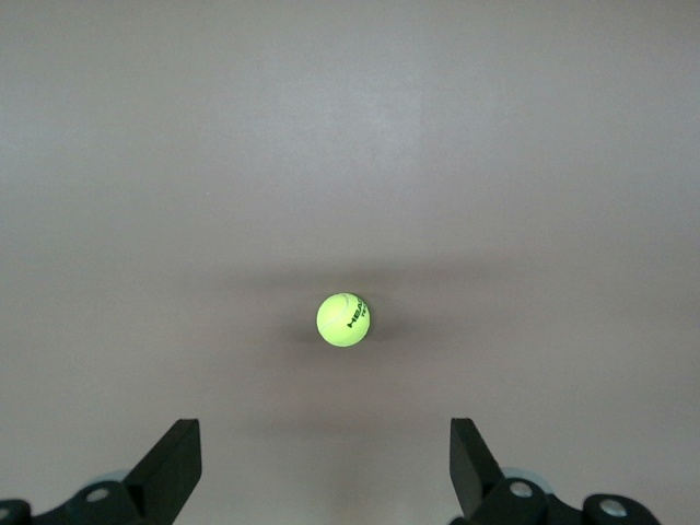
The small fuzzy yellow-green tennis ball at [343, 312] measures 59 millimetres across.
